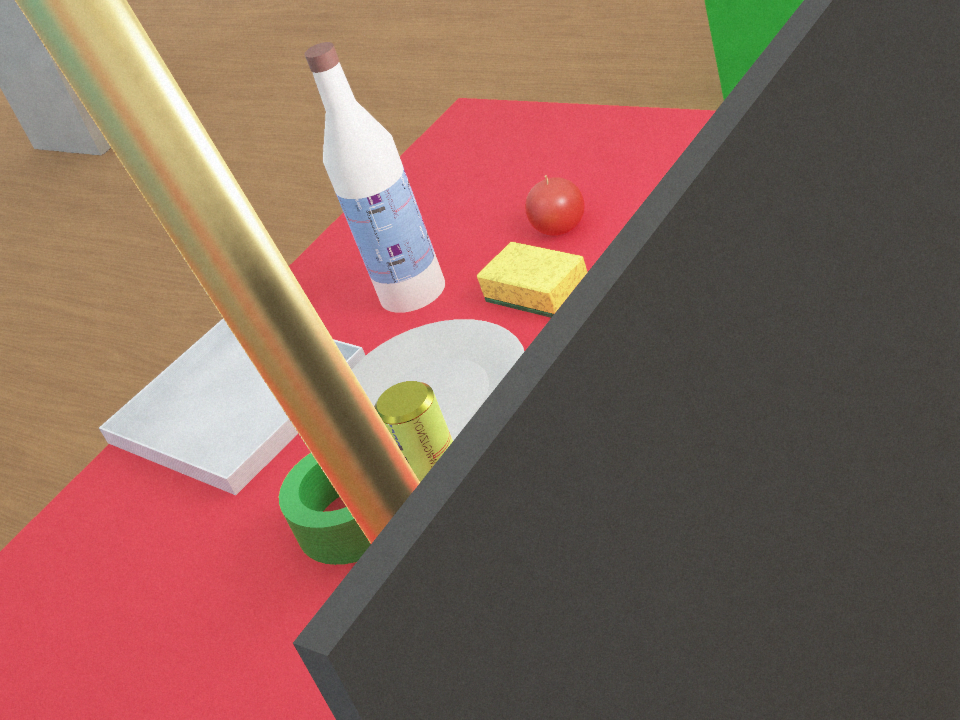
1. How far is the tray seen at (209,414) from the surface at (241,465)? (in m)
0.13 m
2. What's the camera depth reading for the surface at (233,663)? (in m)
1.14 m
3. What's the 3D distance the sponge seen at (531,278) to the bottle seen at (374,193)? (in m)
0.18 m
